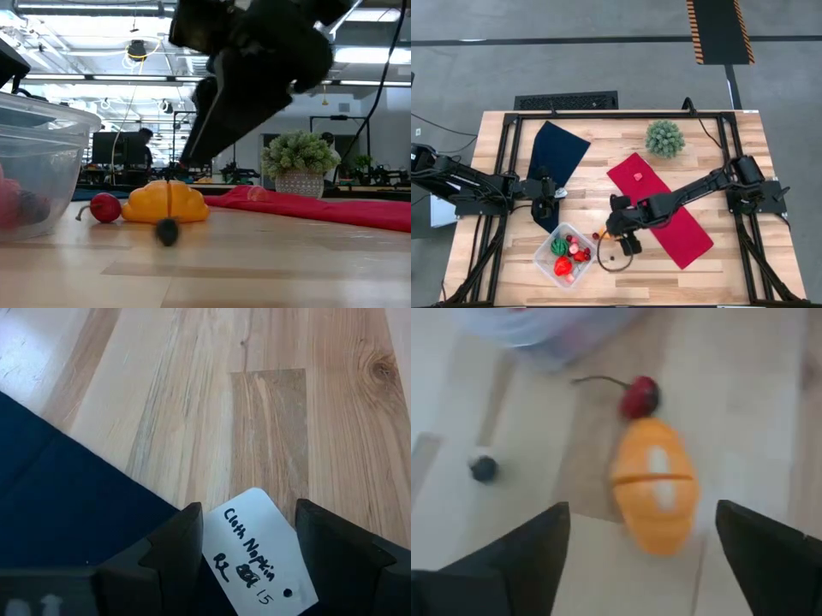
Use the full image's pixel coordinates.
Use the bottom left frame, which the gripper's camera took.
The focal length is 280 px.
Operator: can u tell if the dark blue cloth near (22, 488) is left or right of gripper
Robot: Left.
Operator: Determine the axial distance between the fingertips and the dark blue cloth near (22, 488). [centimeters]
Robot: 3.7 cm.
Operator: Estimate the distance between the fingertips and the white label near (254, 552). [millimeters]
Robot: 15 mm.
